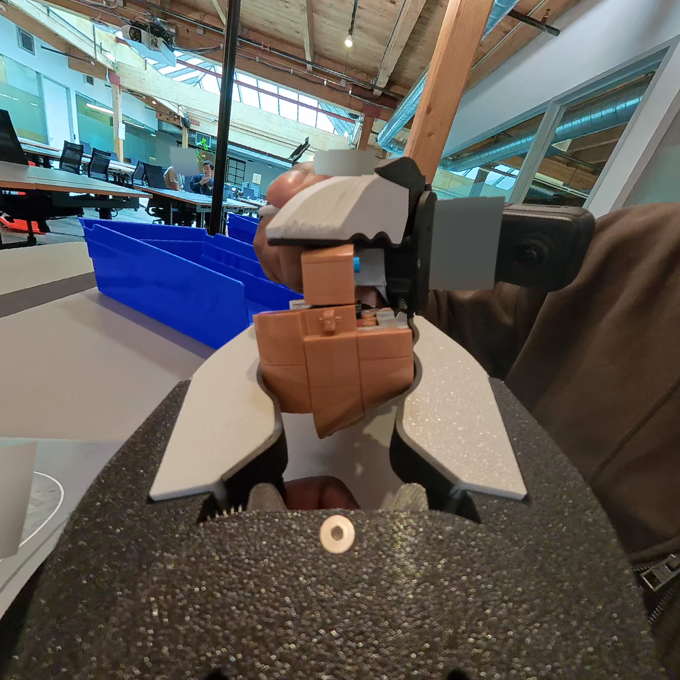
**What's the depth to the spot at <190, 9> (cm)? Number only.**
449.1

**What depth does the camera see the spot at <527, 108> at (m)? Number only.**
2.775

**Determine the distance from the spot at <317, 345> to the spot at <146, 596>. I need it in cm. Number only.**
6.1

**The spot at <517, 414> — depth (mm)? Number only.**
77

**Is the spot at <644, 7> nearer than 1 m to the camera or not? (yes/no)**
No

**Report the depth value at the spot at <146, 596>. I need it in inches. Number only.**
1.7

